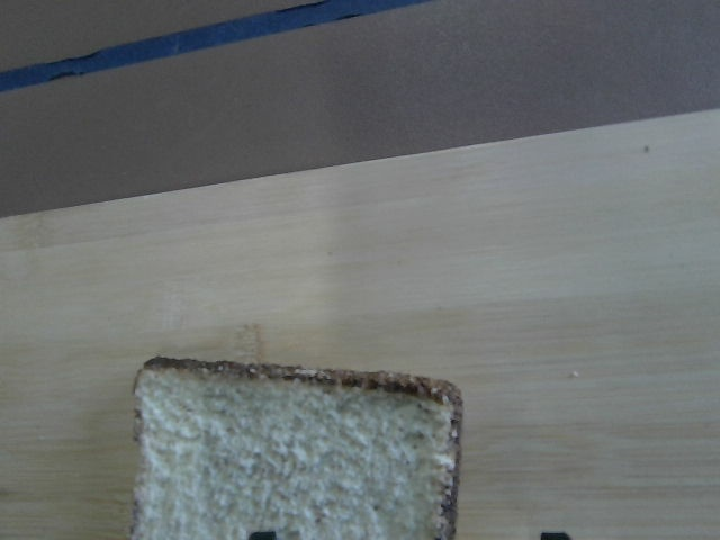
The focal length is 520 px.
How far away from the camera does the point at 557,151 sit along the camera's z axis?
173mm

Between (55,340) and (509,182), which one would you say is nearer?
(509,182)

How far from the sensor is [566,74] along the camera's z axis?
7.31 inches

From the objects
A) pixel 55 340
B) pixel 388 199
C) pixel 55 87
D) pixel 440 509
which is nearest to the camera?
pixel 440 509

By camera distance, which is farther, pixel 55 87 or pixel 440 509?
pixel 55 87

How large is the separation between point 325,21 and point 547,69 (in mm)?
89

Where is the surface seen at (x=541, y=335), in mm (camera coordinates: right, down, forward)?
(57, 21, 165)

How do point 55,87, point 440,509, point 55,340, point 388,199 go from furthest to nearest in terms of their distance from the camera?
point 55,87, point 55,340, point 388,199, point 440,509

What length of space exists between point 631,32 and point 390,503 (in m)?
0.180

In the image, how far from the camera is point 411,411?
16.1 centimetres

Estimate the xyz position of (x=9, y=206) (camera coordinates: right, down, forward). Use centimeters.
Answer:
(-15.9, -2.8, 23.5)

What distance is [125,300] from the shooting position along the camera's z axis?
20.2cm

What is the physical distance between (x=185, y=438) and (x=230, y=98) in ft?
0.440

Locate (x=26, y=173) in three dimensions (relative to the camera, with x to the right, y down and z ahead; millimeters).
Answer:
(-152, -43, 235)

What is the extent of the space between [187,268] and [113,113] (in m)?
0.087

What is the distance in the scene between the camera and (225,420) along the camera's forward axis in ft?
0.574

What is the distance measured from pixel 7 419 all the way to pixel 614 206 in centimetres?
24.0

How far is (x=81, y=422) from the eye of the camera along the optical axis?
0.653ft

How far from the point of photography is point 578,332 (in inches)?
6.40

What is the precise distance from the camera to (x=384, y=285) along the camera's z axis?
0.588 ft

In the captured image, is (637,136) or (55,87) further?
(55,87)

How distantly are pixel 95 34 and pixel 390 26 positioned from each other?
0.138m

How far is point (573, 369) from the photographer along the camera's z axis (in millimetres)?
162
